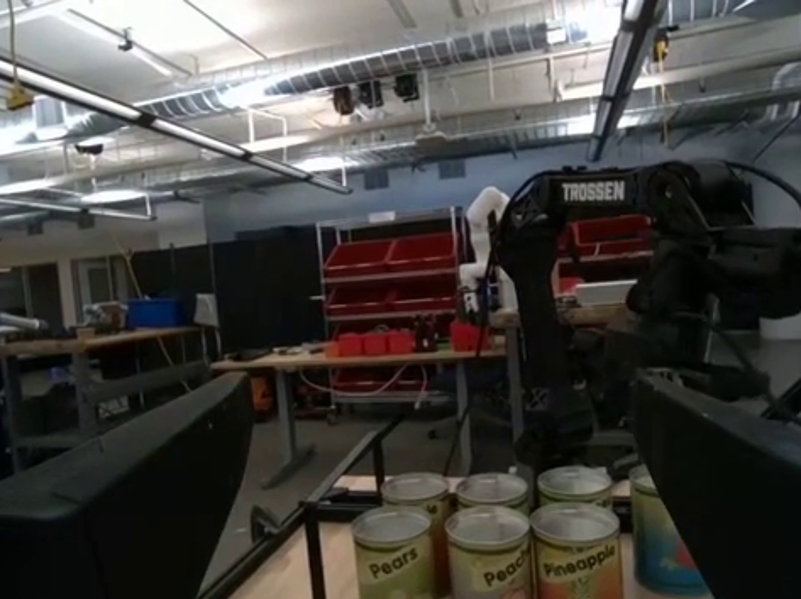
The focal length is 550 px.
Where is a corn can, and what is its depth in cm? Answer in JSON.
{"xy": [412, 489], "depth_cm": 50.8}
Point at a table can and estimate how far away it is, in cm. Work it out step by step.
Position in the image: (574, 527)
Edge pixels: (536, 559), (619, 553)
Apparent size = √((619 - 536)² + (559 - 553)²) = 83 px
Physical size ≈ 6.1 cm
Depth = focal length · physical size / apparent size = 550 · 6.1 / 83 = 40.4 cm
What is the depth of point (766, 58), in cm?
382.3
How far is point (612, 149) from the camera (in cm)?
503.2
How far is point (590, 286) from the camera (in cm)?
268.2
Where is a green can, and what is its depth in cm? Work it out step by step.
Position in the image: (393, 544)
Edge pixels: (356, 558), (432, 558)
Apparent size = 432 - 356 = 76 px
Physical size ≈ 6.0 cm
Depth = focal length · physical size / apparent size = 550 · 6.0 / 76 = 43.4 cm
